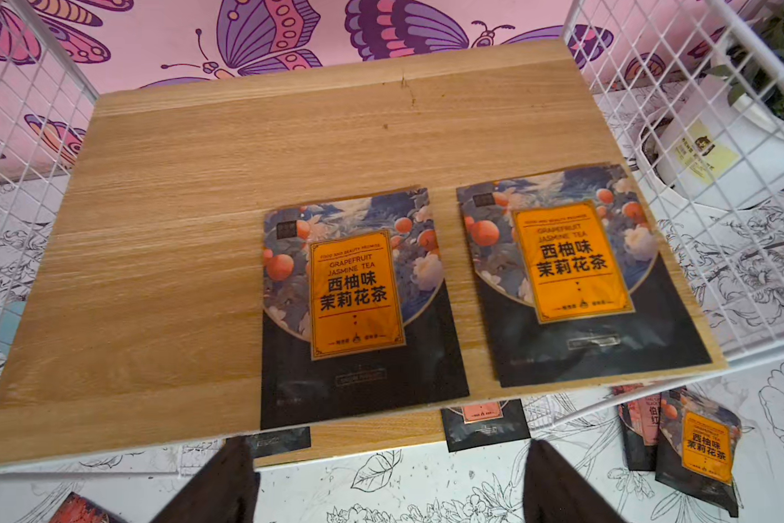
> Estimate the distance from the camera to the orange-label tea bag at column 358, row 323. [cm] Format: JSON
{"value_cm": 15.5}
> Jaw opening for the orange-label tea bag at column 358, row 323 (cm)? Format: JSON
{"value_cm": 3.7}
